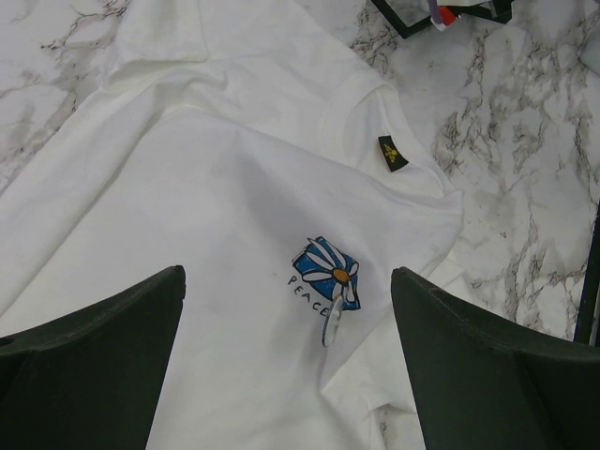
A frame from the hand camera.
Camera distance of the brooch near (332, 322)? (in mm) 292 millimeters.
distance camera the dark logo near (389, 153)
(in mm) 388 millimeters.
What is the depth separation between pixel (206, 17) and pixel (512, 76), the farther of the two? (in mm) 68 millimeters.
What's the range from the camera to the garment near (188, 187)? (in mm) 347 millimeters.
